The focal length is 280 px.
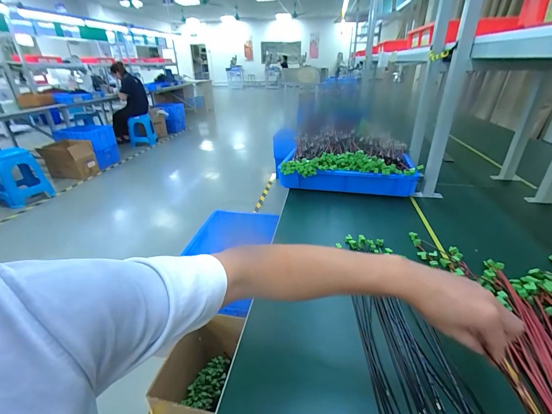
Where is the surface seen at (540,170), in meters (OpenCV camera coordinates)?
(0.922, -0.125, 0.963)

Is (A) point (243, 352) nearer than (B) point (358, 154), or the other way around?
(A) point (243, 352)

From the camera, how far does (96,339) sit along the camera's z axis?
204 mm

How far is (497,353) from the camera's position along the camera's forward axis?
33.7 cm

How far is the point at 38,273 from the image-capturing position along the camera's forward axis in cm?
19.8

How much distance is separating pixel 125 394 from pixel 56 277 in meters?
0.872

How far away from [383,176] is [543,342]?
527 mm

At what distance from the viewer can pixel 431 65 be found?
880 millimetres

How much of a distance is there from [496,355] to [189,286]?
1.230 feet

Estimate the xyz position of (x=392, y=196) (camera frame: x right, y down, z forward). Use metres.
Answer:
(0.377, -0.035, 0.895)

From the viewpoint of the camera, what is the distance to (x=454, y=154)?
1.197 meters

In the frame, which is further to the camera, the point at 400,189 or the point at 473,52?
the point at 400,189

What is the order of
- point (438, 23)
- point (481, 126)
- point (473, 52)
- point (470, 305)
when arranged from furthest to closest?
point (481, 126)
point (438, 23)
point (473, 52)
point (470, 305)

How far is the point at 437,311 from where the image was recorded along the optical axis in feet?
1.095

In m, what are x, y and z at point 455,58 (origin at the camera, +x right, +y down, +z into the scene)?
(0.473, -0.389, 0.726)

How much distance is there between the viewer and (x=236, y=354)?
41.8cm

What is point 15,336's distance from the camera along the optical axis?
0.546ft

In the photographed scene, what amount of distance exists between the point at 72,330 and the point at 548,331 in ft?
2.053

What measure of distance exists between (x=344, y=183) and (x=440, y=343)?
1.805 ft

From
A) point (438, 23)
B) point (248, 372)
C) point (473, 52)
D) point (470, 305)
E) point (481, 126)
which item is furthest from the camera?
point (481, 126)

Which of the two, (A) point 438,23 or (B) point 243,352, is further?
(A) point 438,23

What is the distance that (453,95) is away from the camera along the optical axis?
0.769 metres

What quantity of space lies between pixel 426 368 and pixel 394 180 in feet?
1.857
